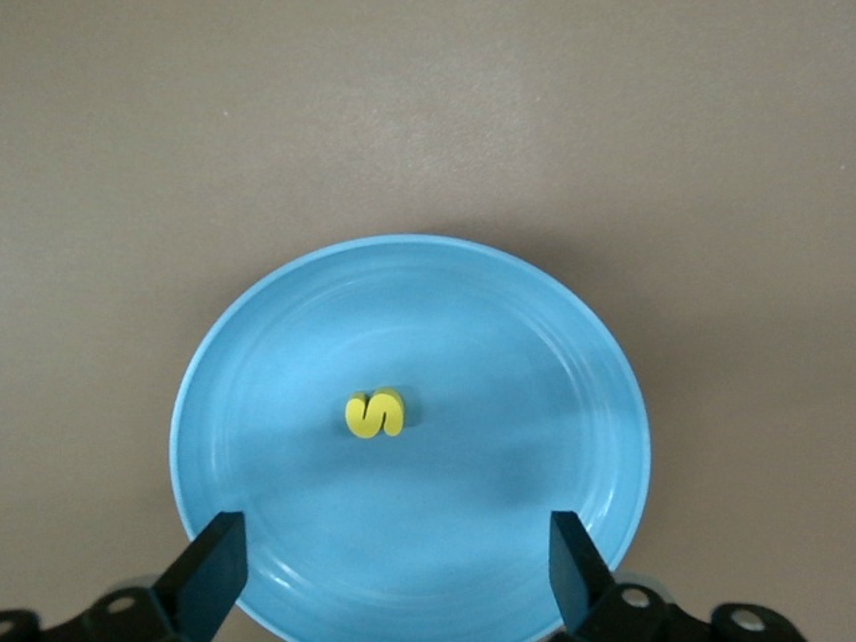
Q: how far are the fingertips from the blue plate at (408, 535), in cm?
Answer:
8.3 centimeters
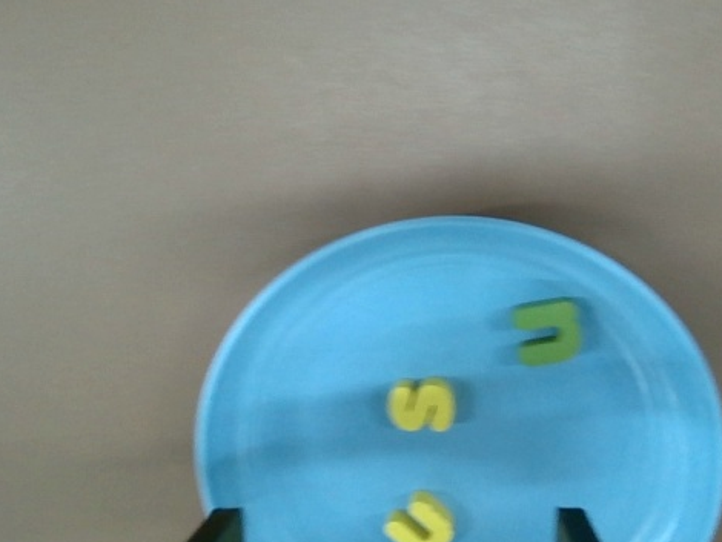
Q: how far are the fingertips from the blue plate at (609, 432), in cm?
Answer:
10.4 centimeters
